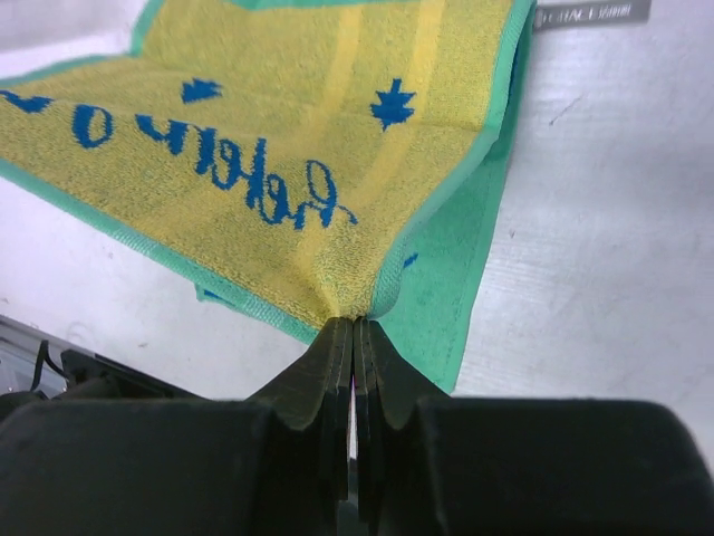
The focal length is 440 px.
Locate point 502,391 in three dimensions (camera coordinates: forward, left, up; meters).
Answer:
(0.307, -0.104, -0.088)

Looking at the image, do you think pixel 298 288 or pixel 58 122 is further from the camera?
pixel 58 122

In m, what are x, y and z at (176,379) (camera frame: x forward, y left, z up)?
(0.482, 0.196, -0.124)

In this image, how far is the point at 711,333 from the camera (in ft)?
0.79

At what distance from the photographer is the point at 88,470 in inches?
1.17

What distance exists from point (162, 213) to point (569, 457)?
174mm

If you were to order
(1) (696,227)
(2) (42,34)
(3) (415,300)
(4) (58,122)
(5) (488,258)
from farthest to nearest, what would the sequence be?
(2) (42,34) > (3) (415,300) > (5) (488,258) > (1) (696,227) > (4) (58,122)

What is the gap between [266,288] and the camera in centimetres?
16.0

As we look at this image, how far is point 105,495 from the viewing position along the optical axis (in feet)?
0.09

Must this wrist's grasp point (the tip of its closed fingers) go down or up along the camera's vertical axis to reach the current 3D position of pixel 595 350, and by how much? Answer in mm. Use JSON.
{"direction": "down", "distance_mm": 33}

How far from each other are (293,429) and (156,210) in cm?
15.8

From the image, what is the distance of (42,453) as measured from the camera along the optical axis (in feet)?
0.10

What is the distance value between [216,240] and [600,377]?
0.807 ft

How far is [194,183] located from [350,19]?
164mm

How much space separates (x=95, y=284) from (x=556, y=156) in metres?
0.50

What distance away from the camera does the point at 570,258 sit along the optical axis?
26.4cm

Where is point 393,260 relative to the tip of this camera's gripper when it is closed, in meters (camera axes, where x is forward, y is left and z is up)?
(0.006, -0.016, 0.021)

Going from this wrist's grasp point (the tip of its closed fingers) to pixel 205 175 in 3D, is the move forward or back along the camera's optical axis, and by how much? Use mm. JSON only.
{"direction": "forward", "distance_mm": 49}

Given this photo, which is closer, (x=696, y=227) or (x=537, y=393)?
(x=696, y=227)

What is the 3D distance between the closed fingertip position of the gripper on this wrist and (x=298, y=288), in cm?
2.4

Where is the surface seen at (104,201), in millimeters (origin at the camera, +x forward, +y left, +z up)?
(173, 100, 26)

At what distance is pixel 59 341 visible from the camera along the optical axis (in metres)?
0.58

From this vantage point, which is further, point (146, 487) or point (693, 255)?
point (693, 255)

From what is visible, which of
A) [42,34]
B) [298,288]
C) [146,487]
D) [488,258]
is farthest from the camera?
[42,34]

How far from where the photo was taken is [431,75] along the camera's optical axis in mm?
265

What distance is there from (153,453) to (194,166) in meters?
0.19

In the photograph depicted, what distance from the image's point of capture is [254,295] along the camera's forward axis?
0.16 m
